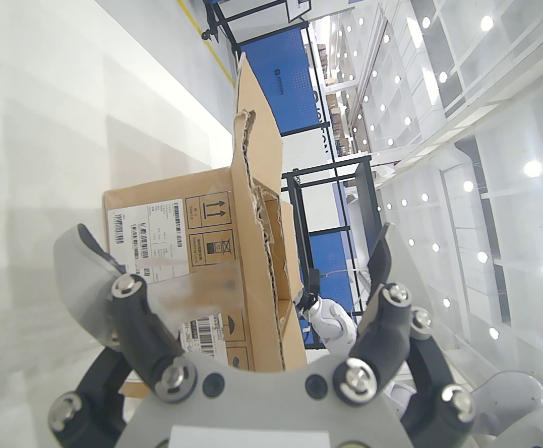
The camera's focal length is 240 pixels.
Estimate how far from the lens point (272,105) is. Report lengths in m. 3.298 meters
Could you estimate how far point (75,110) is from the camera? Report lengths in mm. 243 millimeters
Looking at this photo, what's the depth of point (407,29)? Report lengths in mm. 4035 millimeters
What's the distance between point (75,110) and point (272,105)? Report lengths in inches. 134.8 inches
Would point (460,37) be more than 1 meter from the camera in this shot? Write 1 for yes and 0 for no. 1
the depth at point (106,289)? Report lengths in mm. 81 millimeters
